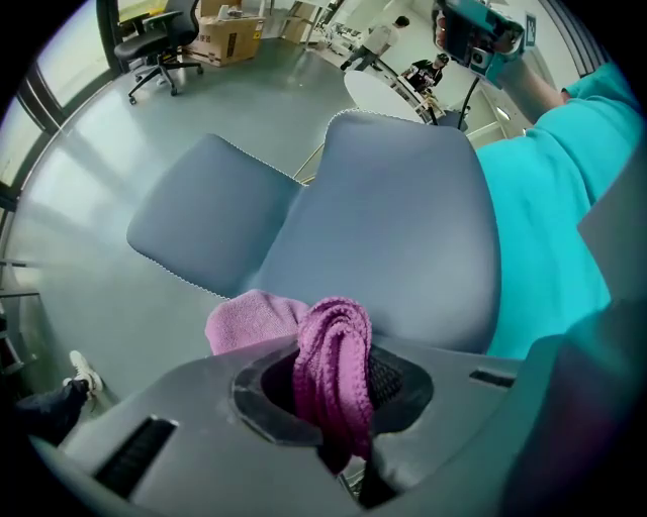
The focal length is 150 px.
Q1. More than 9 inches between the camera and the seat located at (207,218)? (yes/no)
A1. Yes.

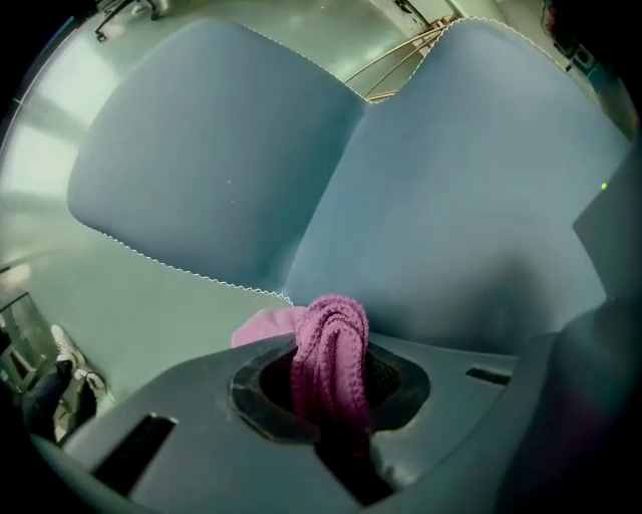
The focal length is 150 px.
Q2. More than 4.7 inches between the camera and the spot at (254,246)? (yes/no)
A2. Yes.

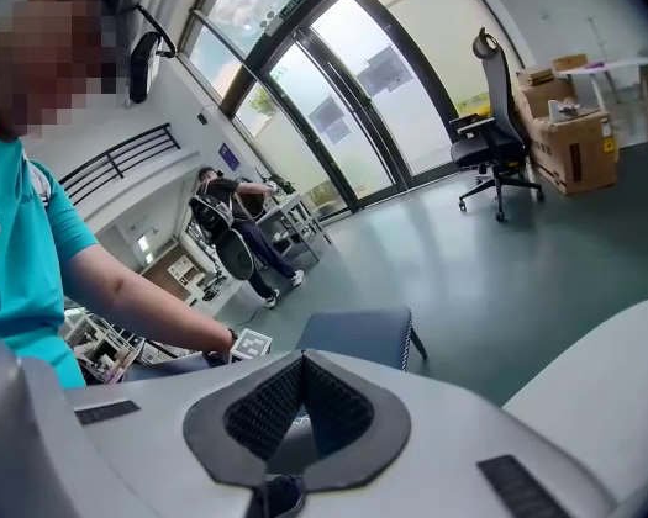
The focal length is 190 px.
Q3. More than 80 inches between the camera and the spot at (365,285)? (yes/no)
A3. No.

